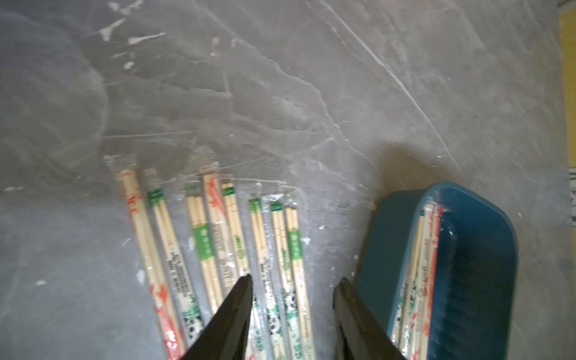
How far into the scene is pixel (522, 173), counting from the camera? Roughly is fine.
About 35 centimeters.
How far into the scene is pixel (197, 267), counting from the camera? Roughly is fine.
About 17 centimeters.
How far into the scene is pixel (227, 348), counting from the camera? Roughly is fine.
About 6 centimeters.
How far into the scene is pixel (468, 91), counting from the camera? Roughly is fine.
About 31 centimeters.
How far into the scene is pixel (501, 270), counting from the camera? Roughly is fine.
About 22 centimeters.
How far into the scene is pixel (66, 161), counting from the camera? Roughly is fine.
About 15 centimeters.
